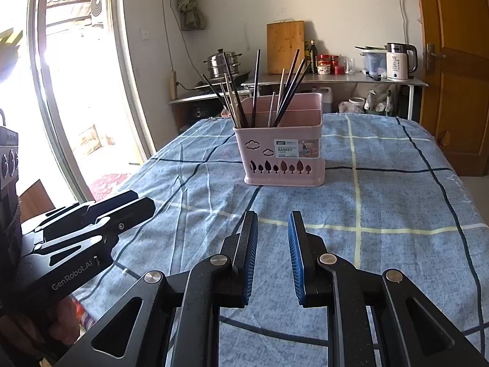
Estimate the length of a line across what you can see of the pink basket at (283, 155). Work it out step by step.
Actual span ≈ 13.9 cm
Opposite edges: (237, 143), (320, 139)
Span in pixels = √((320 - 237)² + (143 - 139)²) = 83 px
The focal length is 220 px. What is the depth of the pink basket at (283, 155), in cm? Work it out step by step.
Distance = focal length · actual span / span in pixels = 220 · 13.9 / 83 = 36.8 cm
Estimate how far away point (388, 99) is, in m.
1.399
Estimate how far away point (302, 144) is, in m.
0.339
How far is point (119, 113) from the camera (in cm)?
135.3
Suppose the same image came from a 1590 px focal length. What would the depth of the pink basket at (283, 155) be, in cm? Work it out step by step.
Distance = focal length · actual span / span in pixels = 1590 · 13.9 / 83 = 266.3 cm
